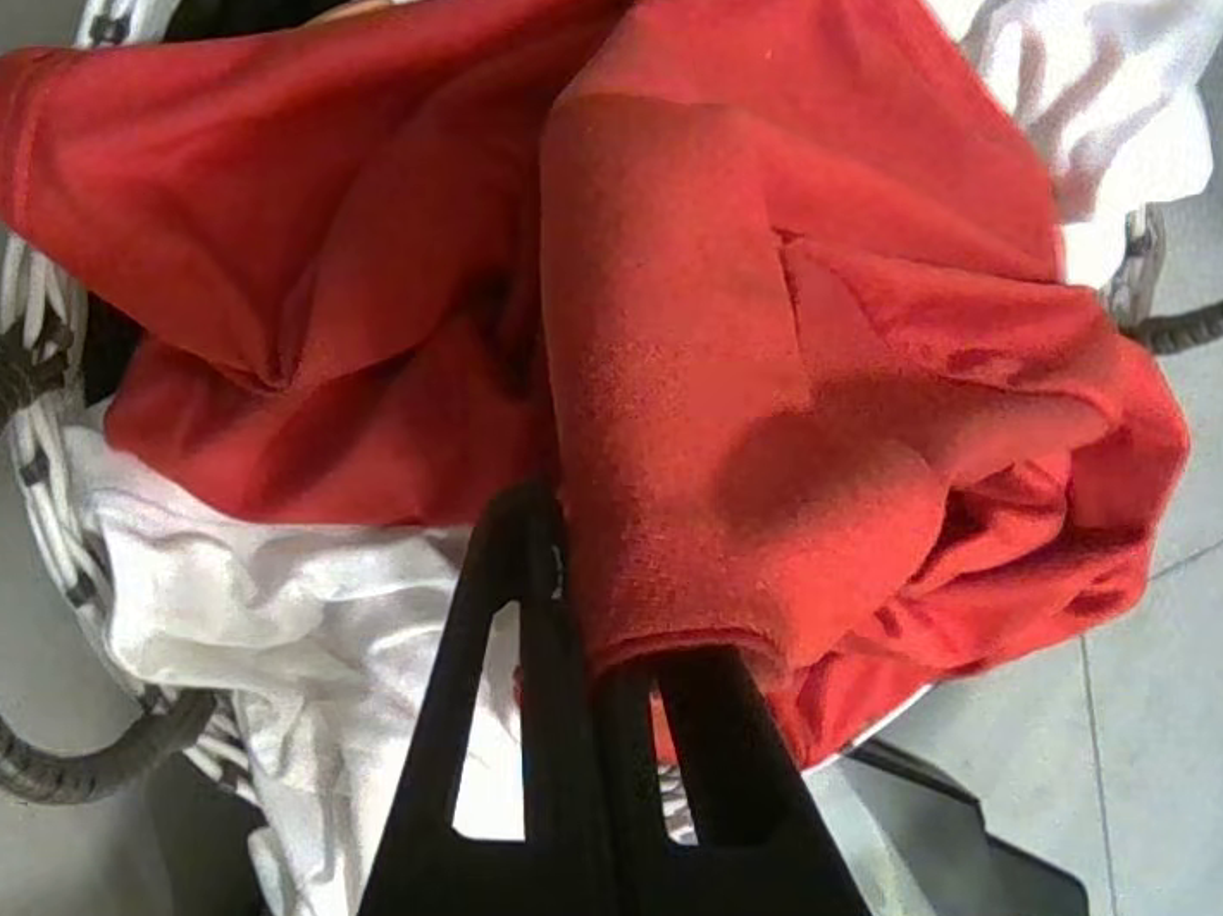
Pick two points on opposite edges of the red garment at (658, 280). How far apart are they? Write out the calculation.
True size ≈ 22.3 cm
Endpoints: (241, 515), (987, 95)
Size in the image = √((987 − 241)² + (515 − 95)²) = 856 px
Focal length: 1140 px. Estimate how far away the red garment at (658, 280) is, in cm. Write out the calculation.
Depth = focal length × true size ÷ size in the image = 1140 × 22.3 ÷ 856 = 29.7 cm
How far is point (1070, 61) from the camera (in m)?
0.295
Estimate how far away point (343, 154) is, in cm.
29.5
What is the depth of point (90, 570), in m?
0.327
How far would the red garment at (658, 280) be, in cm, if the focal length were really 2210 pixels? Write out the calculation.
Depth = focal length × true size ÷ size in the image = 2210 × 22.3 ÷ 856 = 57.6 cm
